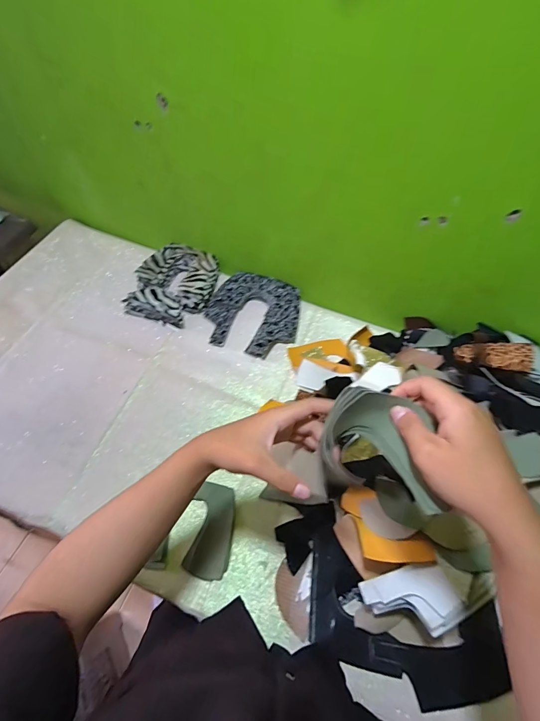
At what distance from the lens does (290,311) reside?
2.473 feet

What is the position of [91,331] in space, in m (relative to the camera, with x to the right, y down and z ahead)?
(-0.370, -0.060, 0.726)

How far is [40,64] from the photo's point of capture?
1.964 ft

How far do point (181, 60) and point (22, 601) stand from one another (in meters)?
0.69

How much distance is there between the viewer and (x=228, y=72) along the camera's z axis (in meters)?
0.52

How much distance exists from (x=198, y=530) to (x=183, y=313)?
1.417 feet

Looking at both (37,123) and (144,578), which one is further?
(37,123)

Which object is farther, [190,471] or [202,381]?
[202,381]

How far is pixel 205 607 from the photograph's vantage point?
1.653ft

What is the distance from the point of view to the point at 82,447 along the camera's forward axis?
611 mm

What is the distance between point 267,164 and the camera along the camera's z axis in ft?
2.01

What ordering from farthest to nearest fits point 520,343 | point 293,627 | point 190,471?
1. point 520,343
2. point 293,627
3. point 190,471

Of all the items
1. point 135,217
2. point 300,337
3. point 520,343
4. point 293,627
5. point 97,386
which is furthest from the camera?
point 135,217

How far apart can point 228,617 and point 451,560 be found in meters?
0.30

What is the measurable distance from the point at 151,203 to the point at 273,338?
40.6 centimetres

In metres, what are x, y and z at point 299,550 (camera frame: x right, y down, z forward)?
(0.044, 0.289, 0.534)

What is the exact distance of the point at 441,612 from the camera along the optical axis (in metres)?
0.40

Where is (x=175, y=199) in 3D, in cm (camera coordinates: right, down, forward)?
(-19.7, -33.6, 73.2)

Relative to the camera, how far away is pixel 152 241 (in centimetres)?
88.7

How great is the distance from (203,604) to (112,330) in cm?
52.6

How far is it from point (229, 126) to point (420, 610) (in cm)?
74.3

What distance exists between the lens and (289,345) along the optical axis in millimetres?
738
